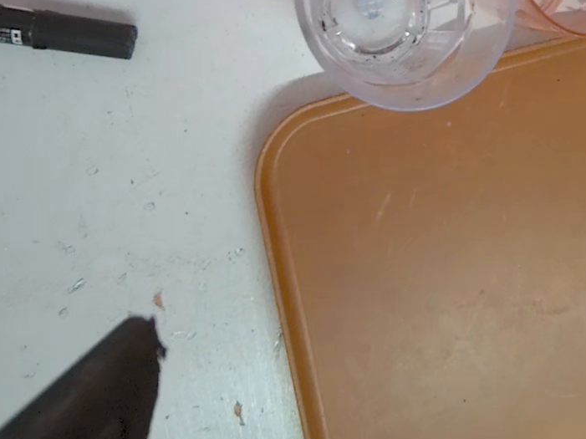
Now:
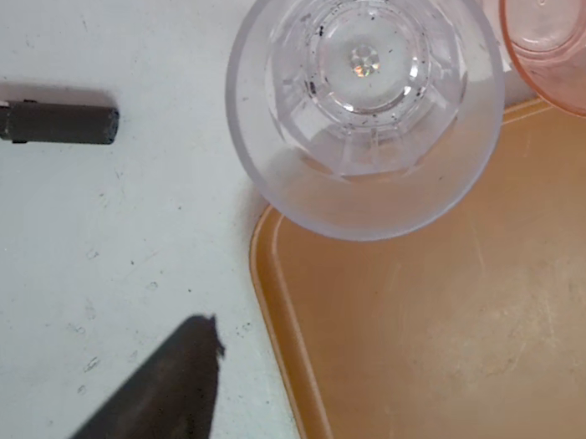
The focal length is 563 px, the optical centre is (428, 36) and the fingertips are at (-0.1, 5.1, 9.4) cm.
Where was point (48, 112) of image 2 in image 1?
[73, 21]
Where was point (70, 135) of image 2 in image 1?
[93, 44]
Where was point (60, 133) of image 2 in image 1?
[85, 40]
